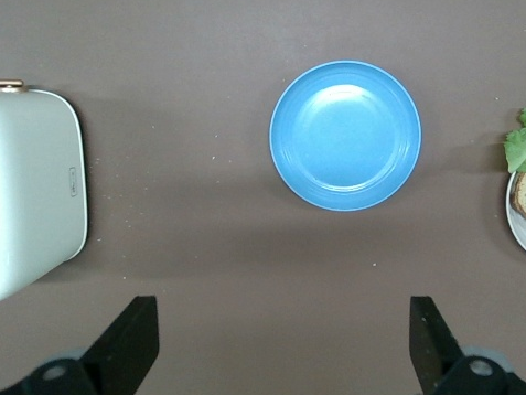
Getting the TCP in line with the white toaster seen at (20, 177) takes 29.4 cm to the left and 0.2 cm up.
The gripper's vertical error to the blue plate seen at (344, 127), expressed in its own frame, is 4.6 cm up.
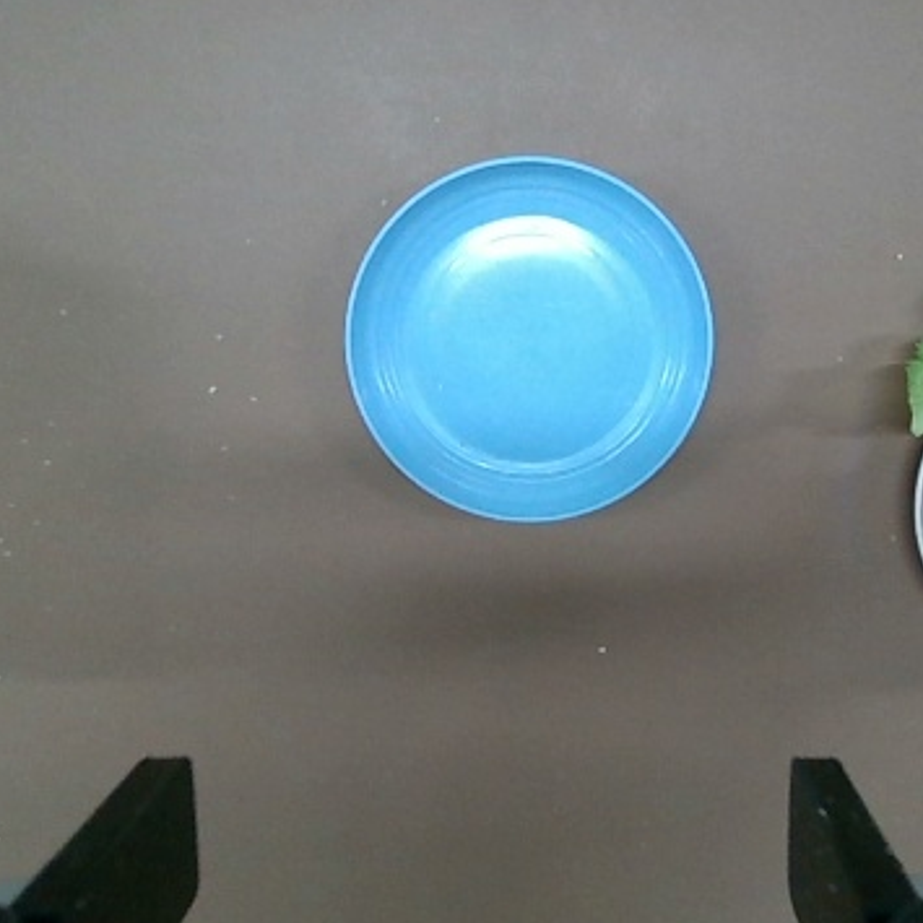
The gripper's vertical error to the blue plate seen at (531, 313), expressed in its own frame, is 7.3 cm up.
